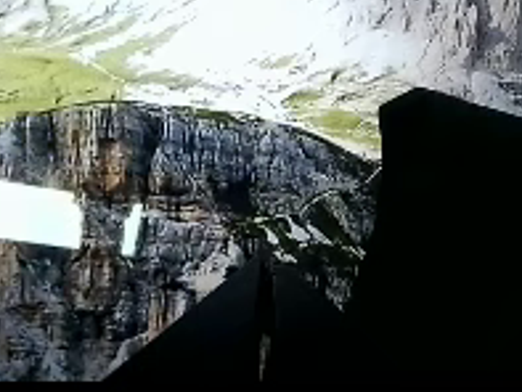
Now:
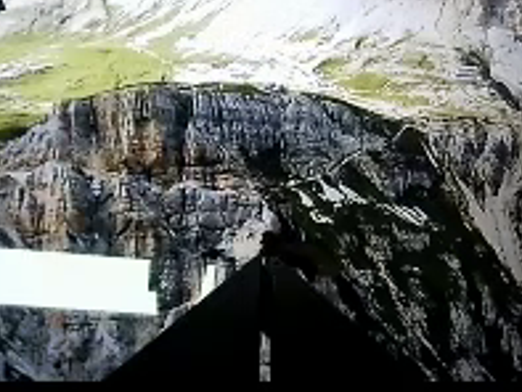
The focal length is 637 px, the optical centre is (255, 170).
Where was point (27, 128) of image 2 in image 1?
out of view
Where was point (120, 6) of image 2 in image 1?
[65, 8]
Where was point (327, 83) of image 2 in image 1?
[295, 118]
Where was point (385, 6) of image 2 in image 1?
[368, 37]
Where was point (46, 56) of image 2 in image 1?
out of view
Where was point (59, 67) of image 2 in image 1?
out of view
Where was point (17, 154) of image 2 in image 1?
out of view
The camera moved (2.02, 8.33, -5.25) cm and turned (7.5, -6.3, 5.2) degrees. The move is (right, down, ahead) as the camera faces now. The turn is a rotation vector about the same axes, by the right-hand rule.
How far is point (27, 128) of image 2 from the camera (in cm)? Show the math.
Same point in image 1: out of view, so can't triangulate
Depth ≈ 46.7 cm
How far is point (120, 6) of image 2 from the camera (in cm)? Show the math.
Same point in image 1: (65, 8)
Lens distortion: small
With the camera's turn undone = (65, 8) rotated by (-7.5, 6.3, -5.2) degrees = (133, 111)
Shift in y = 111 - 6 = 105 px
Pixels from centre = 111 - 170 = -59 px
Depth = (focal length · move down - pixels from centre · move ahead) / shift = (637 · 8.33 - (-59) · (-5.25)) / 105 = (5306.21 - 309.75) / 105 = 4996.46 / 105 = 47.6 cm
